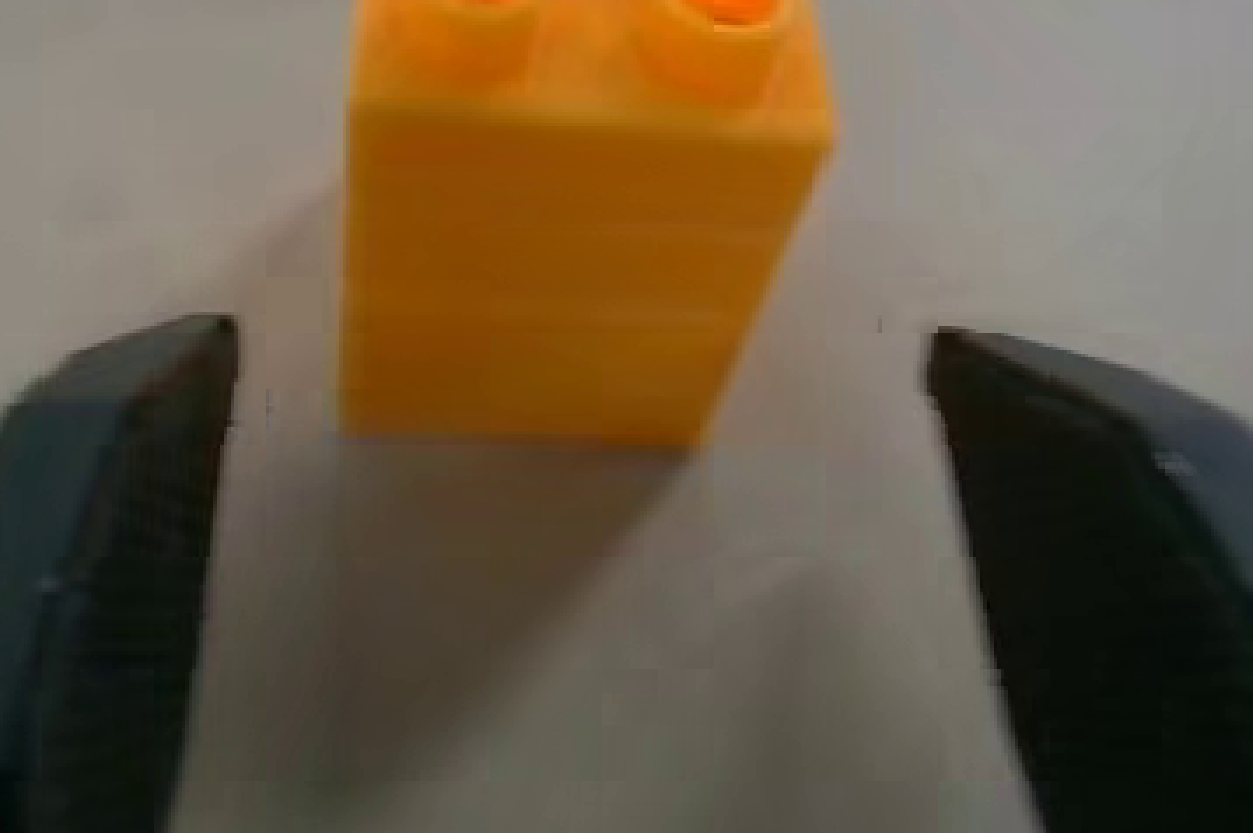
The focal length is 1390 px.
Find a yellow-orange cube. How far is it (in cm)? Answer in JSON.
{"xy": [582, 152], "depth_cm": 8.8}
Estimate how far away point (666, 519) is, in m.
0.11
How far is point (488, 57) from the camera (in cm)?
8.5
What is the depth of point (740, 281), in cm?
9.6
